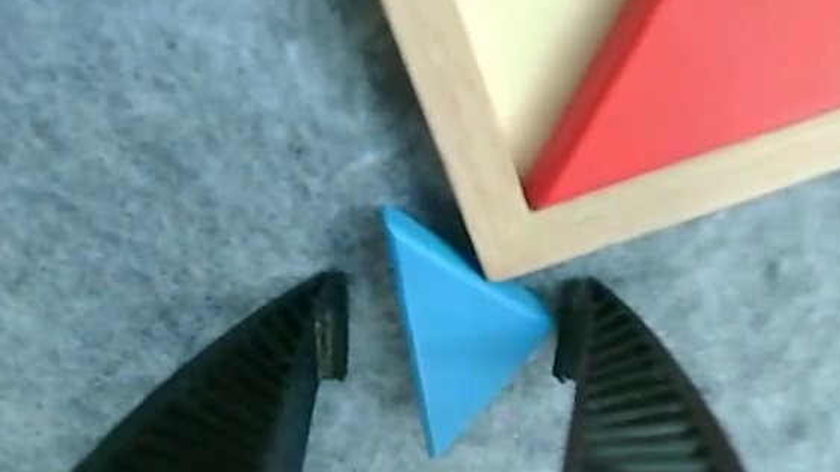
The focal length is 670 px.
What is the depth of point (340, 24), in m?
0.10
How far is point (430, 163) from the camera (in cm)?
10.6
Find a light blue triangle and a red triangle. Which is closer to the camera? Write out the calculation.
Light blue triangle: pixel (473, 327), depth: about 10.8 cm
Red triangle: pixel (731, 47), depth: about 8.8 cm
Compare the depths: 8.8 < 10.8
Closer to the camera: red triangle
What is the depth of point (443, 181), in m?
0.11
